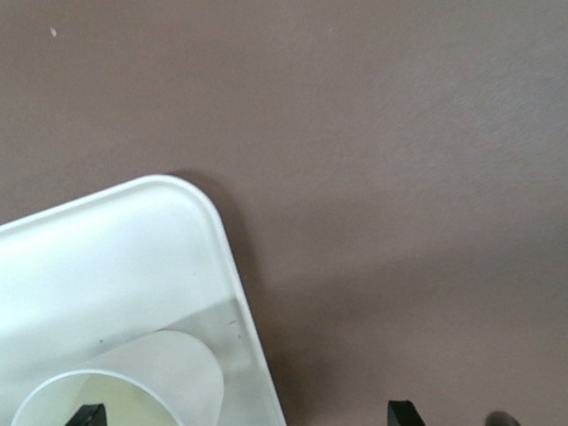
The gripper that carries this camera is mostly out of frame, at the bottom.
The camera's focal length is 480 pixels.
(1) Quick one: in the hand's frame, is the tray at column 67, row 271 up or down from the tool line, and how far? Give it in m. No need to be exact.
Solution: up: 0.03
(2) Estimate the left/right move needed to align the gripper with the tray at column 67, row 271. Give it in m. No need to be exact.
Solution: left: 0.10
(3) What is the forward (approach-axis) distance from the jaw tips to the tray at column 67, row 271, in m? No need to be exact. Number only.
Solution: 0.10
